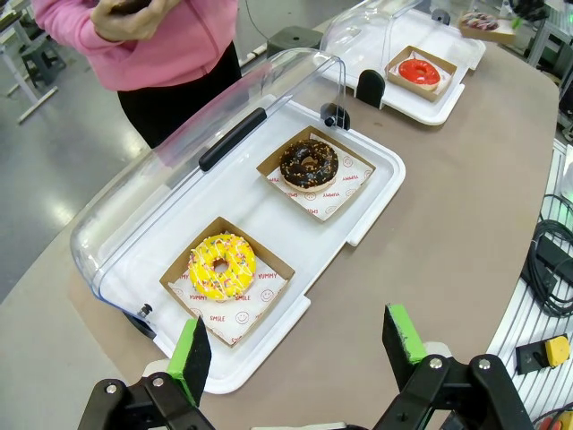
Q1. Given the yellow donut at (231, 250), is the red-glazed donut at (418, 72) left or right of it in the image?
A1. right

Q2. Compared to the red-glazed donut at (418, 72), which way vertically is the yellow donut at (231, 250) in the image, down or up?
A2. down

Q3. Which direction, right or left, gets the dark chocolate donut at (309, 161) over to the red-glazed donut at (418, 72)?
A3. right

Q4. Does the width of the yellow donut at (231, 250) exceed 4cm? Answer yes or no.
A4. yes

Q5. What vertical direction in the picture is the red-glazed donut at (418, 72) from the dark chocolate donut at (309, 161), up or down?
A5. up

